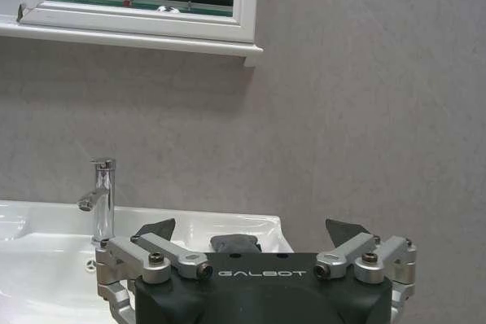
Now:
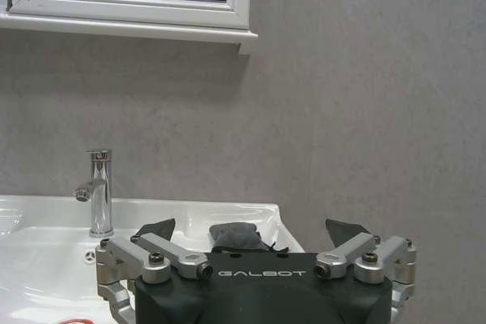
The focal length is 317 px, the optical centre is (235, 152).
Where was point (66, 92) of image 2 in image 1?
[72, 100]
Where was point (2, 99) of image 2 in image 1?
[9, 106]
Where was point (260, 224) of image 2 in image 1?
[261, 236]
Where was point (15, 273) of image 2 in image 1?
[17, 280]
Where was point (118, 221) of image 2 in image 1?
[120, 228]
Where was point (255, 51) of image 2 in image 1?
[260, 64]
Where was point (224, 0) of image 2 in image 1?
[230, 13]
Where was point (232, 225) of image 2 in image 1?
[233, 238]
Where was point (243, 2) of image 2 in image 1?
[248, 17]
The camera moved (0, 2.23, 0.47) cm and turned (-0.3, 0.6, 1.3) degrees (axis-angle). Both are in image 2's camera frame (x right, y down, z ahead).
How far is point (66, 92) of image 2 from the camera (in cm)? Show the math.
In image 1: (72, 100)
Lens distortion: small
With the camera's turn undone = (72, 100) rotated by (0.3, -0.6, -1.3) degrees = (66, 102)
Shift in y = 102 - 92 = 10 px
Pixels from centre = 102 - 152 = -50 px
Depth = (focal length * move down - pixels from centre * move ahead) / shift = (317 * 2.23 - (-50) * 0.47) / 10 = (706.91 - (-23.5)) / 10 = 730.41 / 10 = 73.0 cm
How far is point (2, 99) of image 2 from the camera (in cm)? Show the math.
In image 1: (9, 106)
Lens distortion: small
With the camera's turn undone = (9, 106) rotated by (0.3, -0.6, -1.3) degrees = (3, 109)
Shift in y = 109 - 99 = 10 px
Pixels from centre = 109 - 152 = -43 px
Depth = (focal length * move down - pixels from centre * move ahead) / shift = (317 * 2.23 - (-43) * 0.47) / 10 = (706.91 - (-20.21)) / 10 = 727.12 / 10 = 72.7 cm
